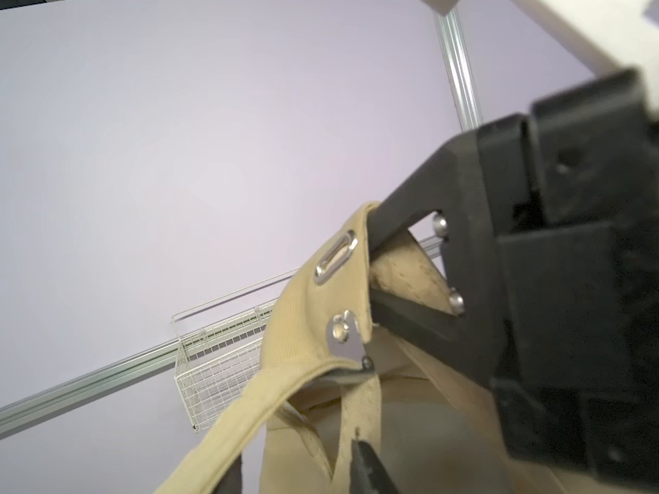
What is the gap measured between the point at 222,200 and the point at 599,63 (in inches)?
23.18

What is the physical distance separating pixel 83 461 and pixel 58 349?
181mm

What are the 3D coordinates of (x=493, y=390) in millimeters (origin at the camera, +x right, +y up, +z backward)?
(33, -27, -73)

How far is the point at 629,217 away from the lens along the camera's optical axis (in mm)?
53

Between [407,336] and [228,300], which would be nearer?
[407,336]

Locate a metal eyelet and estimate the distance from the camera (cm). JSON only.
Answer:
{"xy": [334, 262], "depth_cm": 12.8}

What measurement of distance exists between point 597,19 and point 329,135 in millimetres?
631

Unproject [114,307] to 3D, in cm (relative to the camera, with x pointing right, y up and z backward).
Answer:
(-35.7, -9.5, -55.0)

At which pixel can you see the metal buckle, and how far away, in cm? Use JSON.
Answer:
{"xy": [343, 327], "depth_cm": 11.6}

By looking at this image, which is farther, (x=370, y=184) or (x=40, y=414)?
(x=370, y=184)

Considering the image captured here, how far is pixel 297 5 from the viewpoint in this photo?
65.6 cm

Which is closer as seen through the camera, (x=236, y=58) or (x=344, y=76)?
(x=236, y=58)

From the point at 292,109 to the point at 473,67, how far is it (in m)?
0.40

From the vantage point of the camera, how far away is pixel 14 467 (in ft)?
1.64

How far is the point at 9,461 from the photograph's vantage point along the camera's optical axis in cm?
49.7

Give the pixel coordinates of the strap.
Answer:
[240, 415]

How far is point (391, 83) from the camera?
2.387ft

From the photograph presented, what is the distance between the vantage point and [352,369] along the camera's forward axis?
0.11 m

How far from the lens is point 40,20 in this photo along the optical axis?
515mm

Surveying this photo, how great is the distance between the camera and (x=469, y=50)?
0.77 meters
